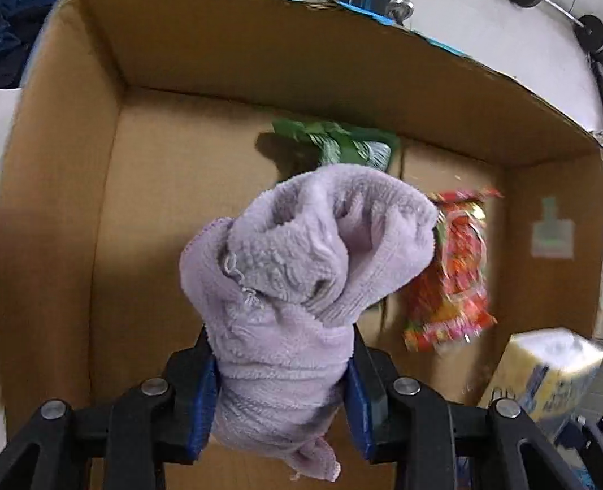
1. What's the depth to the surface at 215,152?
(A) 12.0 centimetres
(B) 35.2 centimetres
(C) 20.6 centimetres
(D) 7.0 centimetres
(C)
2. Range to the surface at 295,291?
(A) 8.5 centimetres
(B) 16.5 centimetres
(A)
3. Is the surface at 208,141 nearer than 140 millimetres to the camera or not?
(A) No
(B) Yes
(A)
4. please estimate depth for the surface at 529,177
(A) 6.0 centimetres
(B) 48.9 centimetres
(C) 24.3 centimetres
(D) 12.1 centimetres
(C)
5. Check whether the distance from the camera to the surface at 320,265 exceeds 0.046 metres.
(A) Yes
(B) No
(A)
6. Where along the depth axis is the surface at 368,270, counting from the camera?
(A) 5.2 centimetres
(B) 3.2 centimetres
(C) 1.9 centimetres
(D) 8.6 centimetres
(D)
